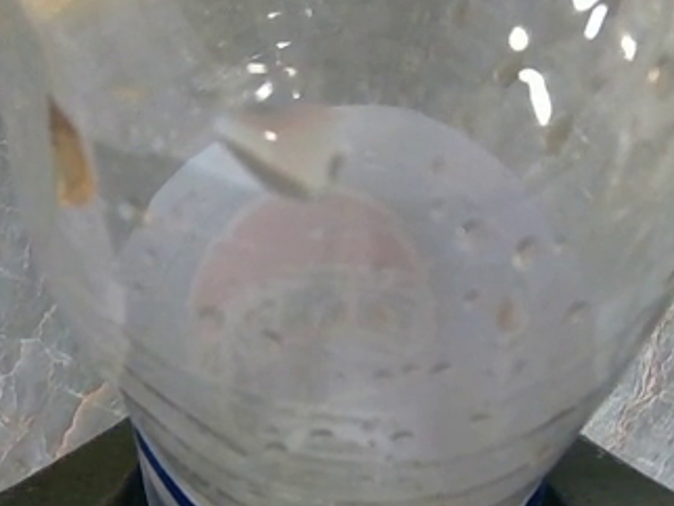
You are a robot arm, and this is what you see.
Operator: Tell me the distance from the viewpoint to point [578, 107]. A rough figure will do. Reply in plain English.
Robot: I'd estimate 25 cm.
Operator: In three-dimensional space, how far apart are point [568, 383] and point [371, 26]? A rough figure will do. Reply in plain English.
Robot: My estimate is 13 cm.
Operator: Quick one: depth of point [21, 30]? A rough figure will do. Reply in plain English.
Robot: It's roughly 25 cm from the lens.
Operator: How far away from the viewer does point [568, 383] sit? A rough figure will do. Reply in plain English.
Robot: The camera is 27 cm from point [568, 383].
Operator: 43 cm: is point [574, 258] farther than that from the camera? Reply YES or NO.
Robot: NO.
Operator: please estimate depth for point [84, 9]
A rough figure will do. Reply in plain English.
Robot: Around 25 cm.
Operator: Compare the depth of point [13, 427] and point [371, 26]. Which is farther? Reply in plain English.
Robot: Point [13, 427] sits farther back.
Operator: For the log: distance between point [21, 30] and point [574, 258]? A rough figure will do. Reply in plain English.
Robot: They're about 19 cm apart.
